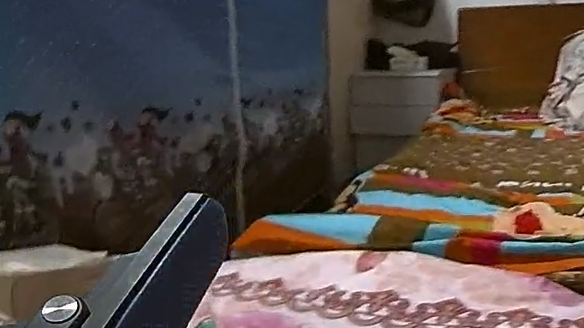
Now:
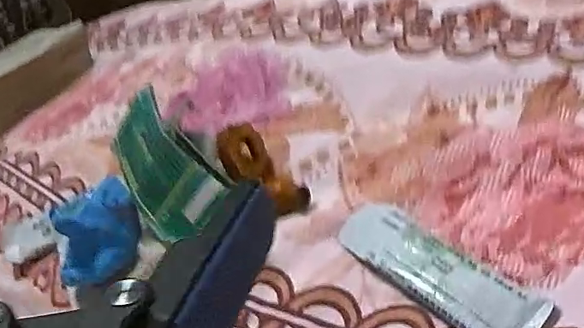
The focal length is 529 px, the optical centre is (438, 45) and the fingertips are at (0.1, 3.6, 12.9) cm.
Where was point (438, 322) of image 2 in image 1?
out of view
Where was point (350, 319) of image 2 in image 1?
out of view
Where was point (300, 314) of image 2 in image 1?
out of view
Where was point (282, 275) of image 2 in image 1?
out of view
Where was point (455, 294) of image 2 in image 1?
out of view
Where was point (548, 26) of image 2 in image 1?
[494, 316]
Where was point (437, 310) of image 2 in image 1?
out of view
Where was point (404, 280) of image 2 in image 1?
out of view
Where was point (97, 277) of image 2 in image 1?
out of view
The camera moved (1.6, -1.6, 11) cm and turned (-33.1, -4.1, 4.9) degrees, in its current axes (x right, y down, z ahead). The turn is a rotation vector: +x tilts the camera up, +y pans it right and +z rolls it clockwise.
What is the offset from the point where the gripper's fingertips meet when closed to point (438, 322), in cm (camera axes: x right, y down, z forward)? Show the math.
In image 1: out of view, so can't triangulate
Depth: about 13.9 cm
Right of the camera: about 0.0 cm
Down from the camera: about 8.1 cm
Offset = (right, down, depth) - fingertips = (0.0, 8.1, 13.9) - (0.1, 3.6, 12.9) = (-0.1, 4.5, 1.0) cm
Between the fingers? no
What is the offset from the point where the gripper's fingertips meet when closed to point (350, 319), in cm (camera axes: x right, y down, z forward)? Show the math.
In image 1: out of view, so can't triangulate
Depth: about 14.3 cm
Right of the camera: about -2.6 cm
Down from the camera: about 8.3 cm
Offset = (right, down, depth) - fingertips = (-2.6, 8.3, 14.3) - (0.1, 3.6, 12.9) = (-2.7, 4.7, 1.4) cm
Between the fingers? no
